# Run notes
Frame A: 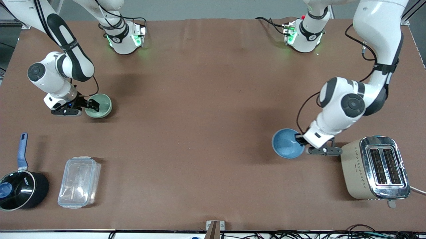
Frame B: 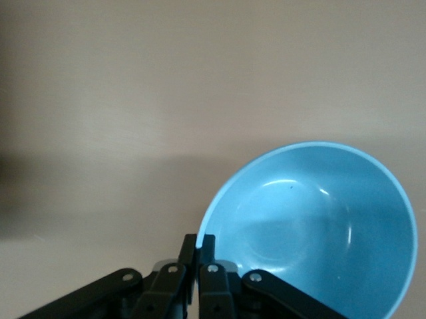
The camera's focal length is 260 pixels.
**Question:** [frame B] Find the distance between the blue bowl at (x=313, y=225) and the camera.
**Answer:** Estimated at 188 mm.

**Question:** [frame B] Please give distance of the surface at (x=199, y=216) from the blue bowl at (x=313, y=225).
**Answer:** approx 132 mm

